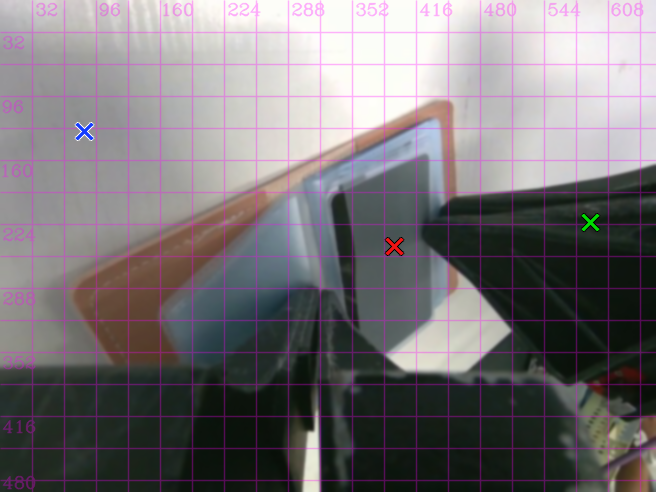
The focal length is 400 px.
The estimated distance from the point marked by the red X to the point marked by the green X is 0.071 metres.
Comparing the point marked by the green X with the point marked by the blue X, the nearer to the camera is the point marked by the blue X.
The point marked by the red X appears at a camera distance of 0.167 metres.
